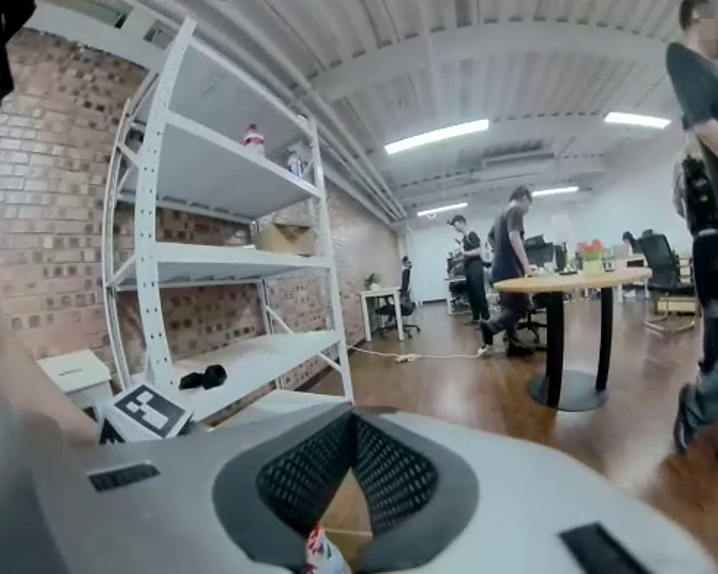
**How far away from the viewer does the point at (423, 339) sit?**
~113.7 inches.

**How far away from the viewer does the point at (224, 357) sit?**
~36.7 inches.

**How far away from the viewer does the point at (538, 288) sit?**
~34.5 inches.

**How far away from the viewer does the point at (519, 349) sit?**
~72.4 inches.

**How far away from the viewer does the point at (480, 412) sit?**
~44.5 inches.

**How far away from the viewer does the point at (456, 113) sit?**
~94.0 inches.

